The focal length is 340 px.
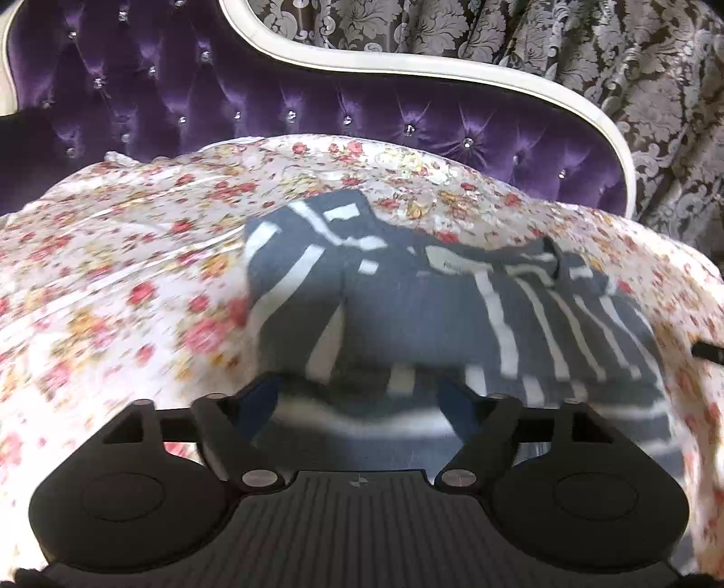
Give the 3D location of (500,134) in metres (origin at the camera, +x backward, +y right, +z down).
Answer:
(-0.456, 0.228, -0.269)

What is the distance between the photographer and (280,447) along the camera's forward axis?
0.155 meters

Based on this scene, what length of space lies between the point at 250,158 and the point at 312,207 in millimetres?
189

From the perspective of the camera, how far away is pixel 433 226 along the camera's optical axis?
345mm

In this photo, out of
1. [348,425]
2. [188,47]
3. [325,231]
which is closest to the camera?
[348,425]

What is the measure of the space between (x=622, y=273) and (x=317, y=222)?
399 mm

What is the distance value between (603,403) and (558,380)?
5.0cm

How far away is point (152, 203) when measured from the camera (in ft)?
1.054

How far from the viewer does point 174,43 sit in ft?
1.197

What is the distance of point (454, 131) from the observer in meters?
0.463

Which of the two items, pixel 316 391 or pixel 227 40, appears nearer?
pixel 316 391

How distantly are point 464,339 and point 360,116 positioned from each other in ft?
1.373

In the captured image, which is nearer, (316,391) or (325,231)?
(316,391)

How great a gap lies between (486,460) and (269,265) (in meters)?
0.196

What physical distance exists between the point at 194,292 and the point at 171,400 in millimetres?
84

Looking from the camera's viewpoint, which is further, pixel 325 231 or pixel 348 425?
pixel 325 231

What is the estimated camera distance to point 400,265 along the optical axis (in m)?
0.259

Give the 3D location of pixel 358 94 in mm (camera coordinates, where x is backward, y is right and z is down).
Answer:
(-457, 2, -327)

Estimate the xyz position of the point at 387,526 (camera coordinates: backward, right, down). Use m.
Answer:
(-0.048, 0.005, 0.038)

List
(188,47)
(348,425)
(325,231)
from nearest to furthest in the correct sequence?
1. (348,425)
2. (325,231)
3. (188,47)

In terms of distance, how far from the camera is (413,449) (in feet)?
0.529

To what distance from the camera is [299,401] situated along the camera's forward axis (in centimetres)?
17.1

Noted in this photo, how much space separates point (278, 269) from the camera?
0.748 ft
